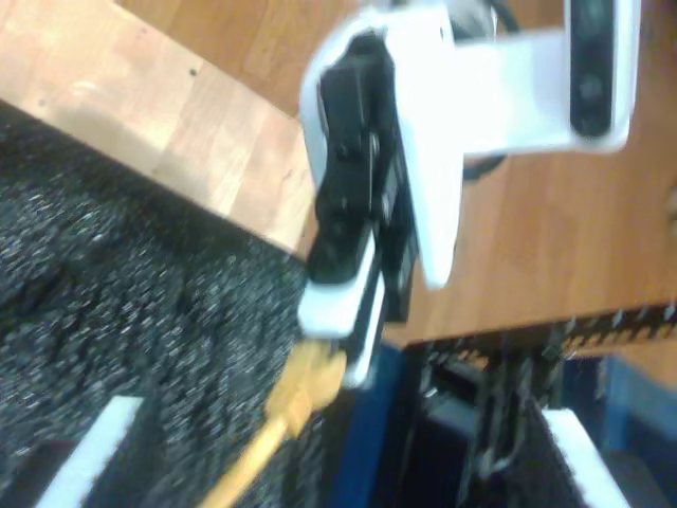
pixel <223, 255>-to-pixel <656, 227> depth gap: 2.10 m
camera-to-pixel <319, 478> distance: 0.60 m
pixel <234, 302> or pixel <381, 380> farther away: pixel <381, 380>
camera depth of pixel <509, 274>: 2.08 m
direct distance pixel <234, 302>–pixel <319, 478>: 0.18 m
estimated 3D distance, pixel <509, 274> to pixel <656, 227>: 0.97 m
